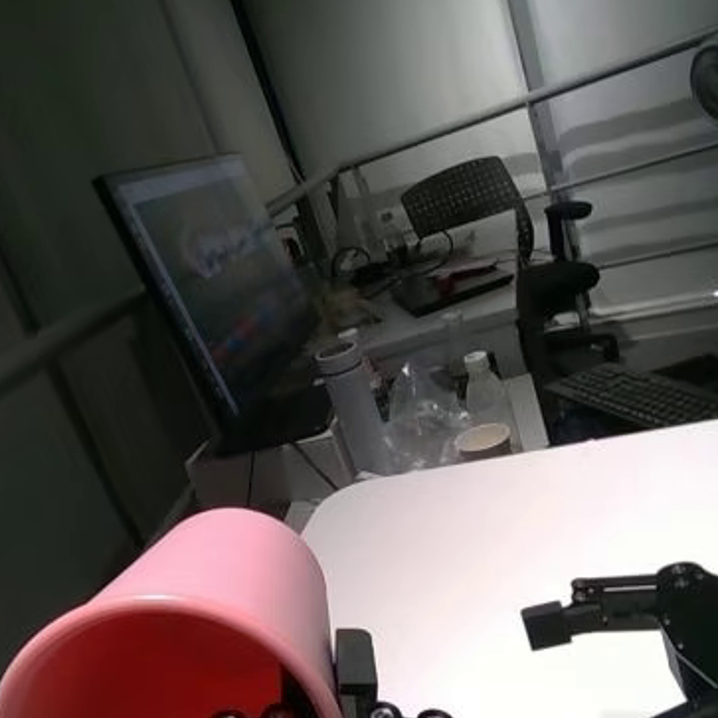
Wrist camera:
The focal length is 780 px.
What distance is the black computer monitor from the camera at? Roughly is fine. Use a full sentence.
Along the camera's viewing axis, the black computer monitor is 1.16 meters out.
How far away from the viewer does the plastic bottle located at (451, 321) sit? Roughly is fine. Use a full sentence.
Seen from the camera, the plastic bottle located at (451, 321) lies at a depth of 1.34 meters.
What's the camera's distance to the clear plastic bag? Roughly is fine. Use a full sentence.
The clear plastic bag has a depth from the camera of 1.15 meters.
